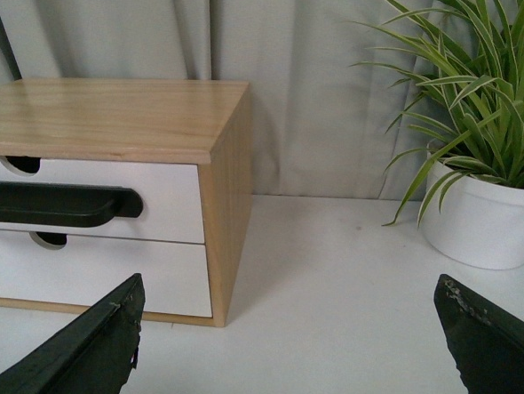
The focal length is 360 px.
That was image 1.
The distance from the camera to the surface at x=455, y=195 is 0.454 meters.
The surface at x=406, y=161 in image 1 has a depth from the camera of 0.582 meters.
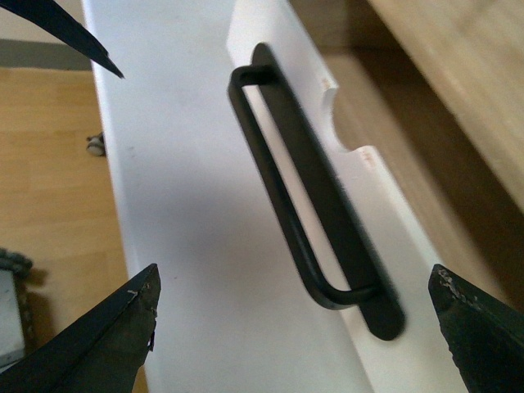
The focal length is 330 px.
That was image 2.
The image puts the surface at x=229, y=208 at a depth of 0.350 meters.
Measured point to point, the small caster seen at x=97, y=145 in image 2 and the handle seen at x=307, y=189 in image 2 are 1.208 meters apart.
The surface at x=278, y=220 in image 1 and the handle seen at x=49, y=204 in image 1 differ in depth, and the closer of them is the handle seen at x=49, y=204 in image 1.
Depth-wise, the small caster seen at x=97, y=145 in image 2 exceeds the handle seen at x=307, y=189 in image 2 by 1.007 meters.
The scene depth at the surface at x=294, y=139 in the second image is 0.201 meters.
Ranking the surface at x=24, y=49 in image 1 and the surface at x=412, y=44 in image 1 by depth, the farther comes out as the surface at x=24, y=49 in image 1.
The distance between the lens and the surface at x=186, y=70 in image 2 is 0.442 meters.
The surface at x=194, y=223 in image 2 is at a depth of 0.330 meters.
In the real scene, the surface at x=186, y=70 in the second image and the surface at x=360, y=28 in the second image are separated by 0.235 meters, point to point.
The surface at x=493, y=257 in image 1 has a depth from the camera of 0.465 meters.
